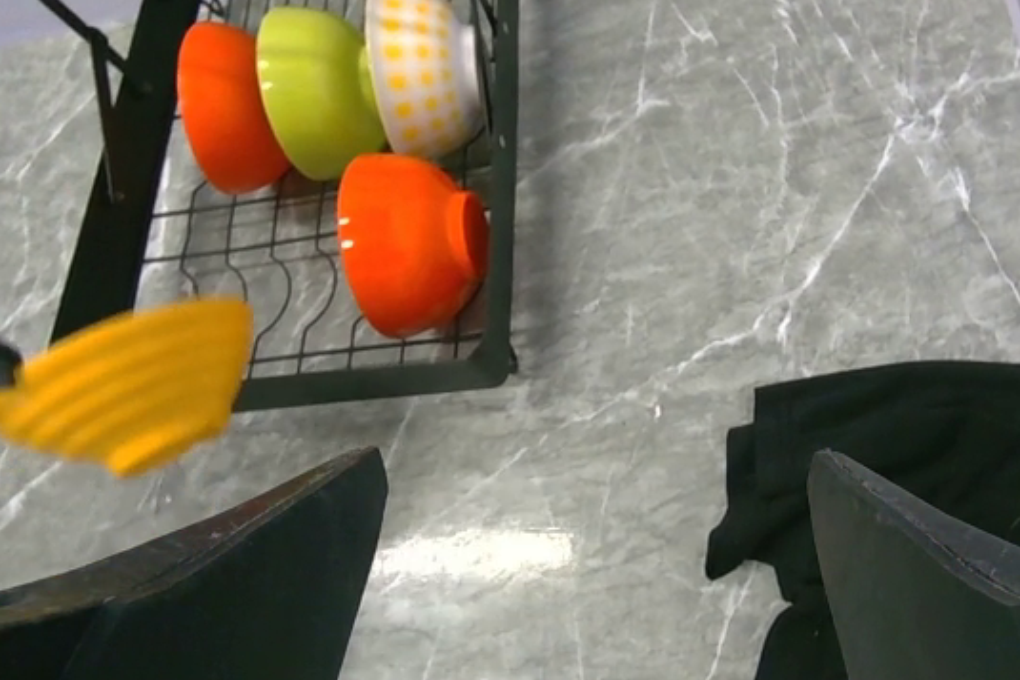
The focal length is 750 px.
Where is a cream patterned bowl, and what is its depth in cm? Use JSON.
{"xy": [420, 52], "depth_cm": 44.2}
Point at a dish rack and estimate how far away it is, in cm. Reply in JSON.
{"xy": [166, 239], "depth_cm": 54.6}
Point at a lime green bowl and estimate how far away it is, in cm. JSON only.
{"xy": [313, 77], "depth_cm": 45.9}
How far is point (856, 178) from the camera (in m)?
0.483
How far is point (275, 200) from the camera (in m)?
0.544
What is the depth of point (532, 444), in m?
0.460
